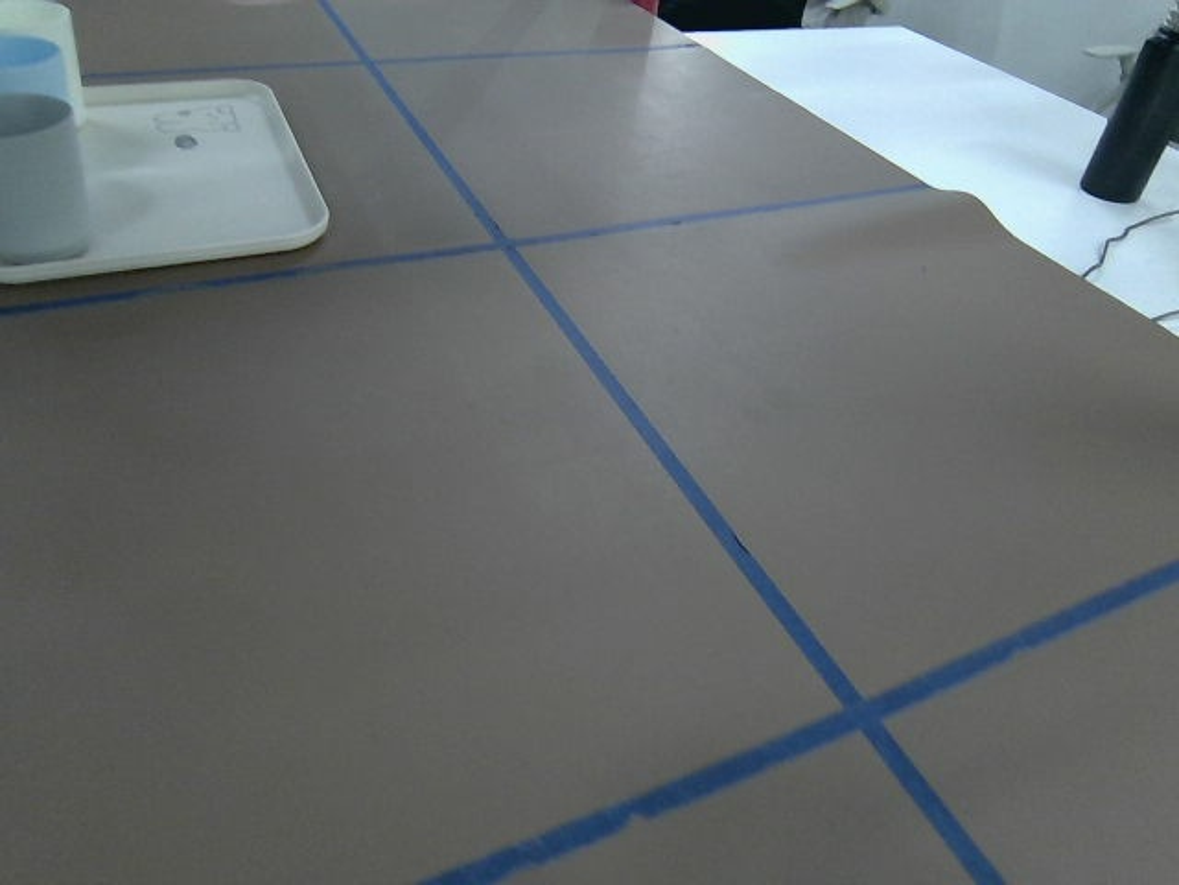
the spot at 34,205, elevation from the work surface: 43 mm.
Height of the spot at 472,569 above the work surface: 0 mm.
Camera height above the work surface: 291 mm.
